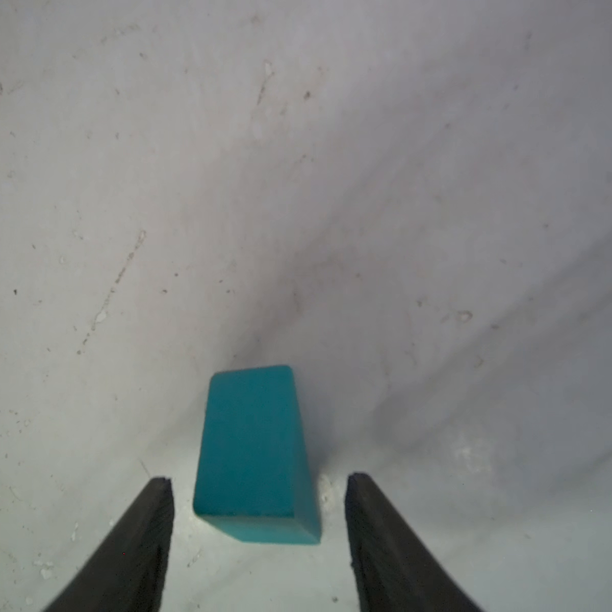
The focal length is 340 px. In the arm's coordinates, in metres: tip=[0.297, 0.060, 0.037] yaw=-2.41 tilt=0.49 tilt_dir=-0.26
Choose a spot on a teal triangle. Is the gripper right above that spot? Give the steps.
Teal triangle: at (251, 450)
Going straight down, the gripper lands at: (257, 494)
Offset right in the picture ~ -0.004 m
Offset up in the picture ~ 0.008 m
Picture right, in the arm's axes = (cos(yaw), sin(yaw)) = (cos(-2.41), sin(-2.41)) = (-0.744, -0.668)
Picture up, in the arm's axes = (-sin(yaw), cos(yaw)) = (0.668, -0.744)
Move = offset right * picture right + offset up * picture up = -0.004 * (-0.744, -0.668) + 0.008 * (0.668, -0.744) = (0.008, -0.003) m
New position = tip + move = (0.297, 0.060) + (0.008, -0.003) = (0.305, 0.057) m
Distance to move = sqrt(0.008**2 + (-0.003)**2) = 0.009 m
Lined up (within 0.02 m)? 0.009 < 0.02, so yes
